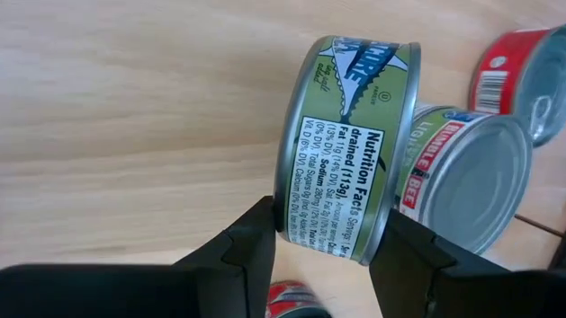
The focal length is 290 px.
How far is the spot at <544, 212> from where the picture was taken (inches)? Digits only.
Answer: 17.6
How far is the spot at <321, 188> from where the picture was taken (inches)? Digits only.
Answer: 3.4
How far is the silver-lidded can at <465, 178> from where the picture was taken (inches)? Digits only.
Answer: 5.3
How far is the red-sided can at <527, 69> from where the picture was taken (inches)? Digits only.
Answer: 7.4
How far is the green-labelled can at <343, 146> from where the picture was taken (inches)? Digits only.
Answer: 3.3
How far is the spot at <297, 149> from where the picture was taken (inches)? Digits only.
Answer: 3.4
